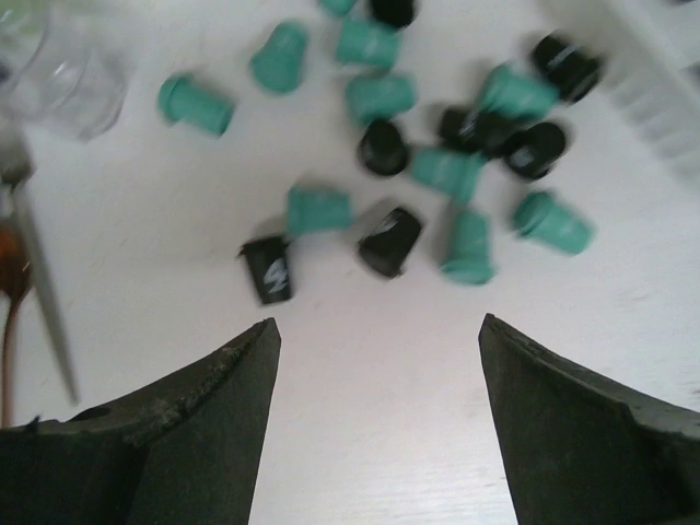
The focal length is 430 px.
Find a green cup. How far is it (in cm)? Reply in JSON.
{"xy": [543, 219], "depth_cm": 27.0}
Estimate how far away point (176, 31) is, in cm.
32.7
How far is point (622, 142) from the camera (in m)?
0.303
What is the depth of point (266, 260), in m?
0.276
